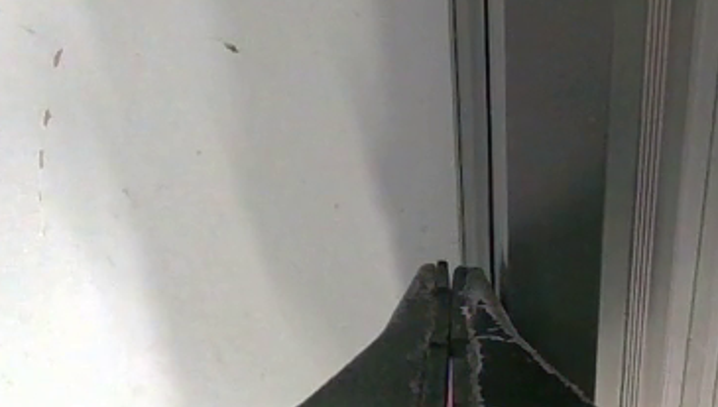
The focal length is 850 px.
<question>Please verify whether the lens is less than 0.1m from the spot at pixel column 58, row 229. Yes or no?</question>
<answer>no</answer>
<question>Work out how far the spot at pixel column 46, row 392 is from the camera's viewpoint. Report lengths in m. Digits only.</question>
<answer>0.247</answer>
<question>I want to know how far the spot at pixel column 431, row 191 is from the camera. Report lengths in m. Digits only.</question>
<answer>0.215</answer>
